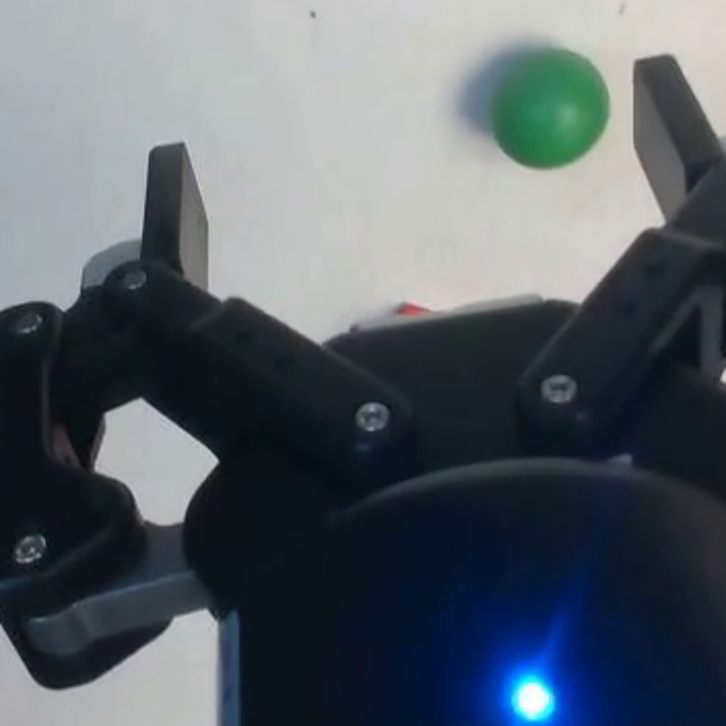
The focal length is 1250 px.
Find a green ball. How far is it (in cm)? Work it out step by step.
Location: (551, 102)
Edges: (550, 50), (550, 168)
Size in pixels = 168 - 50 = 118 px
Real size ≈ 4.2 cm
Distance from the camera = focal length · real size / size in pixels = 1250 · 4.2 / 118 = 44.5 cm
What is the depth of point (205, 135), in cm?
50.5
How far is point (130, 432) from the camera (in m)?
0.605
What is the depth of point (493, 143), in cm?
50.3
